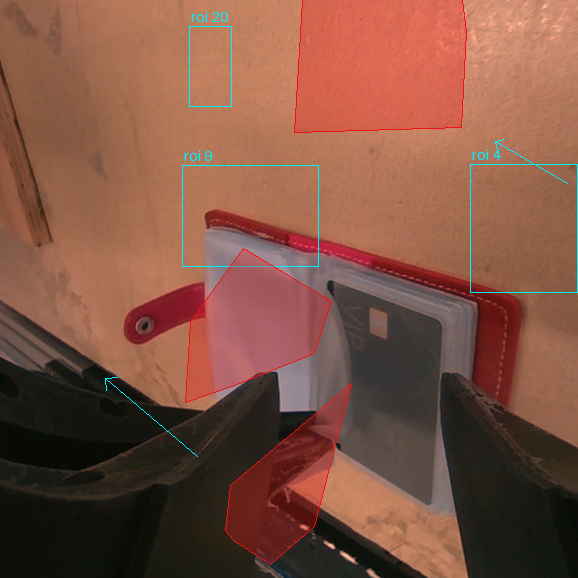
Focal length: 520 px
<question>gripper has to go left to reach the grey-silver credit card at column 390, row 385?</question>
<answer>no</answer>
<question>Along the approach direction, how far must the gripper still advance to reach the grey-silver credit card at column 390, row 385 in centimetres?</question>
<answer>3.1</answer>
